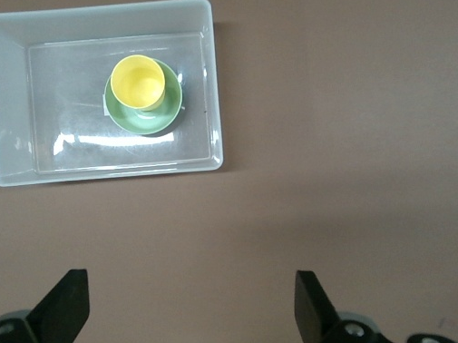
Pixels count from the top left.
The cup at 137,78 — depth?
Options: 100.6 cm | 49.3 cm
49.3 cm
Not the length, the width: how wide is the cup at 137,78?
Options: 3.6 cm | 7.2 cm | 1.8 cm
7.2 cm
